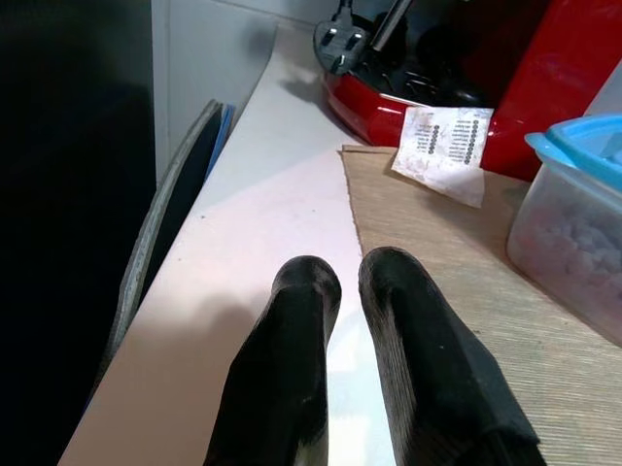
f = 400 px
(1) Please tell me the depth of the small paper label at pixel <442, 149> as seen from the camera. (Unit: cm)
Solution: 34 centimeters.
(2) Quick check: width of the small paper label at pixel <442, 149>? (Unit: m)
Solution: 0.07 meters.
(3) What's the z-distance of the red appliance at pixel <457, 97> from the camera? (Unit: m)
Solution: 0.36 meters.
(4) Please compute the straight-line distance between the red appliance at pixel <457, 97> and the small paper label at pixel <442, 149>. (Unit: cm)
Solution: 6 centimeters.
